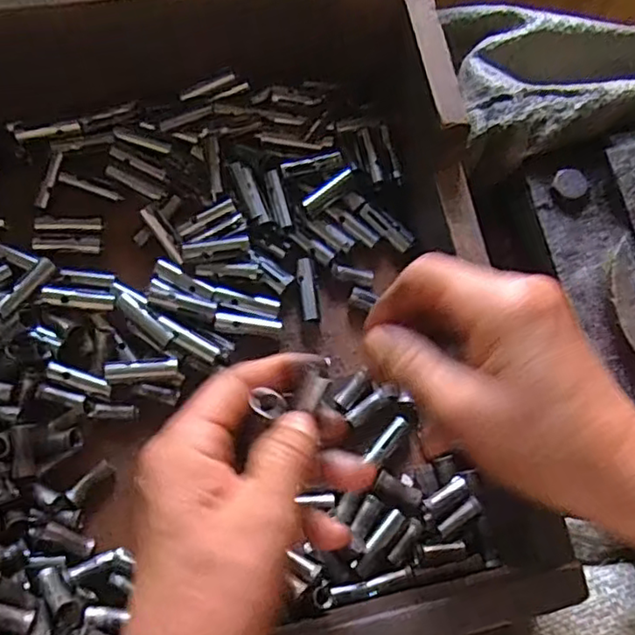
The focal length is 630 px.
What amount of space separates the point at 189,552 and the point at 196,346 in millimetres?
144

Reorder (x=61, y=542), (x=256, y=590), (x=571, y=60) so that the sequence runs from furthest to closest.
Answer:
(x=571, y=60) > (x=61, y=542) > (x=256, y=590)

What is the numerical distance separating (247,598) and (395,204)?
245 mm

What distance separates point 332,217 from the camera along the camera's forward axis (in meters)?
0.37

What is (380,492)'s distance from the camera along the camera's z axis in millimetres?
330

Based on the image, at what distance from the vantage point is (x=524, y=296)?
0.765ft

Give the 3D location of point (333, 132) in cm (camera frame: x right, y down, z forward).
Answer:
(1.0, -11.0, 37.6)

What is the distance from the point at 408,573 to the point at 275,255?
18.4cm

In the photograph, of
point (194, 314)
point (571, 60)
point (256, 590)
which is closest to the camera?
point (256, 590)

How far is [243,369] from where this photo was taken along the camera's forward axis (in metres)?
0.25

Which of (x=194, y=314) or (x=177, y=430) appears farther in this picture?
(x=194, y=314)

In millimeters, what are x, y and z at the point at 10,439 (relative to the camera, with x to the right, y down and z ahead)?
(-149, 59, 306)

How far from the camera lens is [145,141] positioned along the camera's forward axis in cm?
37.7

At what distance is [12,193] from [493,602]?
328mm

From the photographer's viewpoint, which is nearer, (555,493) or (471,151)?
(555,493)

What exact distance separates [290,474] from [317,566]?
10.4 centimetres

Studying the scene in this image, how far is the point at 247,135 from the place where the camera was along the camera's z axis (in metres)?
0.37

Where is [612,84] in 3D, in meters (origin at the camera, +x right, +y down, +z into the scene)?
(0.165, -0.131, 0.354)

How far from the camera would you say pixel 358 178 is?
0.38 meters

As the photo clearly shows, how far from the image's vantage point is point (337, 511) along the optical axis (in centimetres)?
32.5

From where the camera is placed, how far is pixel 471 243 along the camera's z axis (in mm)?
325

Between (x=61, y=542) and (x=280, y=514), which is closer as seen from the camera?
(x=280, y=514)

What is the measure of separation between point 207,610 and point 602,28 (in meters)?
0.37
